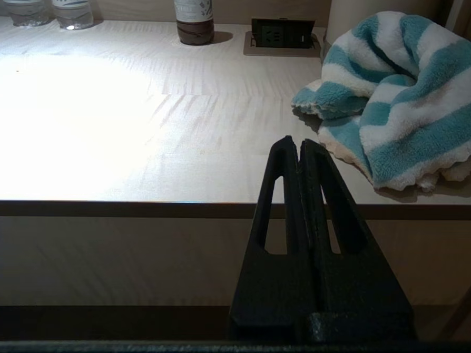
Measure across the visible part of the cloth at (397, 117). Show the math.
Real span ~ 14.9 cm
Endpoints: (358, 167), (461, 38)
Span in pixels = sqrt((461 - 358)**2 + (167 - 38)**2) = 165 px
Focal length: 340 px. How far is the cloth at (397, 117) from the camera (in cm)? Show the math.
Depth = focal length * real span / span in pixels = 340 * 14.9 / 165 = 30.7 cm
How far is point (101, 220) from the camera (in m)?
0.296
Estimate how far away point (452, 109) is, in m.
0.293
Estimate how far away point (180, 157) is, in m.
0.338
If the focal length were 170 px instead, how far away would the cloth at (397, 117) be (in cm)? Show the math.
Depth = focal length * real span / span in pixels = 170 * 14.9 / 165 = 15.4 cm
